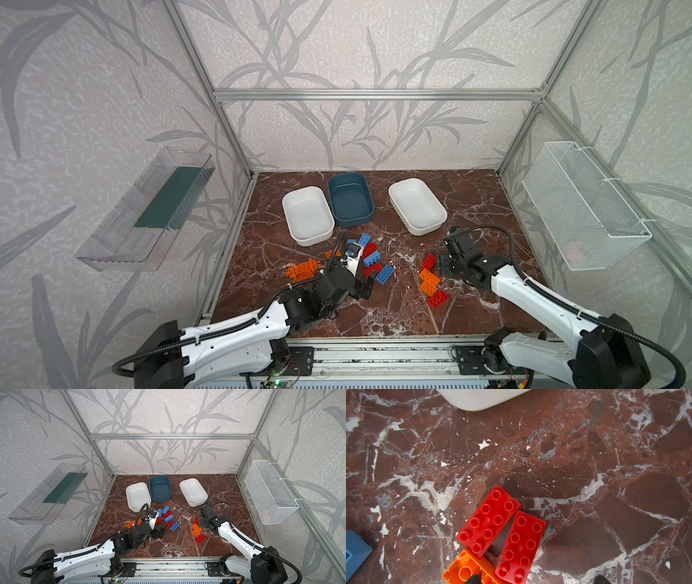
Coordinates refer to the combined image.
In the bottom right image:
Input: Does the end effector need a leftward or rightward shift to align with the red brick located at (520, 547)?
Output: left
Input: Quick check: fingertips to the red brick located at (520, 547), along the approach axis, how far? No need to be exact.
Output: 5 cm
